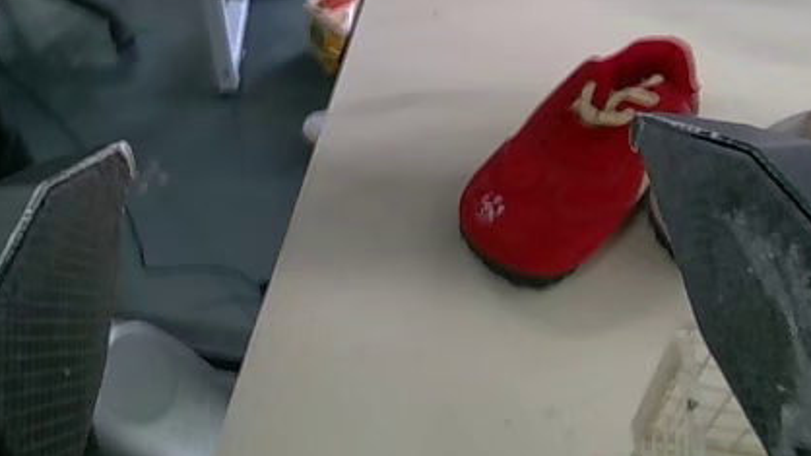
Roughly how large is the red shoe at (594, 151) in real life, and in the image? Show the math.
True span: about 15.0 cm
Edges: (487, 263), (690, 52)
Span in the image = sqrt((690 - 487)^2 + (263 - 52)^2) = 293 px
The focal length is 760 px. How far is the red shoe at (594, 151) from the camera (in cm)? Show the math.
Depth = focal length * true span / span in the image = 760 * 15.0 / 293 = 38.9 cm
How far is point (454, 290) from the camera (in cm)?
39.0
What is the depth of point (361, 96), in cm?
50.2
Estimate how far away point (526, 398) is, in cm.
34.6
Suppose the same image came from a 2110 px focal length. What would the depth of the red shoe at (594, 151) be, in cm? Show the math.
Depth = focal length * true span / span in the image = 2110 * 15.0 / 293 = 108.0 cm
